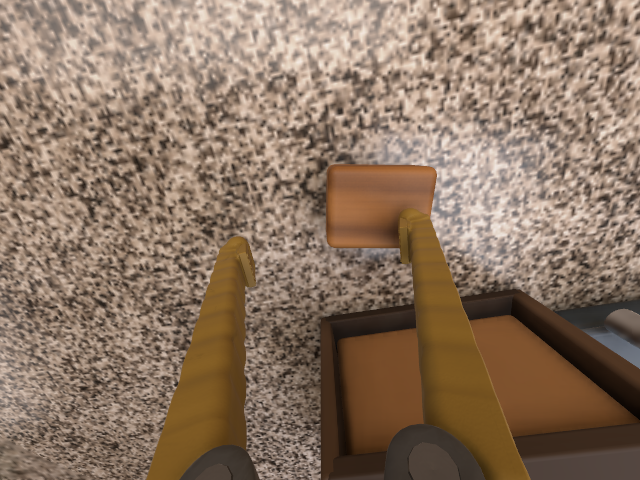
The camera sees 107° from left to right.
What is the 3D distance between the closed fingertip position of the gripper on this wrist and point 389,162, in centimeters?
11.9

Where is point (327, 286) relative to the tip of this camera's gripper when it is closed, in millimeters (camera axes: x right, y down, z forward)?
(6, 60, 84)

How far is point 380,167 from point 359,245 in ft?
0.247

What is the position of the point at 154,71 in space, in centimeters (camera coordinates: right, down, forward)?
(-16.5, -16.8, 23.8)

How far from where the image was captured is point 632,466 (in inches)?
6.19

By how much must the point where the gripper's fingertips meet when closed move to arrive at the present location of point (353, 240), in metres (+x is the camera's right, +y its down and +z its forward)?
(0.029, -0.001, -0.001)

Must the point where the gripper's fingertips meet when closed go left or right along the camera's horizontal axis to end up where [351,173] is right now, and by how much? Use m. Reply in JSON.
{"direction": "right", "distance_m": 0.024}

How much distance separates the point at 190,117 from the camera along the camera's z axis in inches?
9.91

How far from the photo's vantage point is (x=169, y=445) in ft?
0.205

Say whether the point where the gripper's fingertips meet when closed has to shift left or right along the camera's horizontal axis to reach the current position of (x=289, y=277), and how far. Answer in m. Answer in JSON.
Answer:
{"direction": "left", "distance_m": 0.044}

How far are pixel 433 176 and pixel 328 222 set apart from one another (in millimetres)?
103

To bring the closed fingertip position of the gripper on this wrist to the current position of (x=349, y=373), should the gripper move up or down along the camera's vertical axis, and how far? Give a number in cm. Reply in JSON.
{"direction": "down", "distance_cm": 14.5}

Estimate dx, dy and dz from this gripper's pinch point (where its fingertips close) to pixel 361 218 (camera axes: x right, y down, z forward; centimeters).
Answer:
(3.5, -2.2, -0.8)

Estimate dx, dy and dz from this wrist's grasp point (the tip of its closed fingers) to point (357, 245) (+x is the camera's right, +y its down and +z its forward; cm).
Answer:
(3.3, 0.4, 0.2)

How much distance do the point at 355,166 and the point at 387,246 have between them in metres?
0.083

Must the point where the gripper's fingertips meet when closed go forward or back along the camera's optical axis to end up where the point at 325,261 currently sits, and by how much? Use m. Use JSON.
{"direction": "forward", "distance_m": 0.072}

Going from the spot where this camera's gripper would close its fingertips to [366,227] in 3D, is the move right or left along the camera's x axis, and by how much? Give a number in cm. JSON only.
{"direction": "right", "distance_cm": 4.1}

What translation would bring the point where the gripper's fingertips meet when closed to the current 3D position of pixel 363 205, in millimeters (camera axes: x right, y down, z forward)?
(37, -34, -12)

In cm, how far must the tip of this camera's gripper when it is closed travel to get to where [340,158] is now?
9.9

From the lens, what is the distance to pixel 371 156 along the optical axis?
264mm
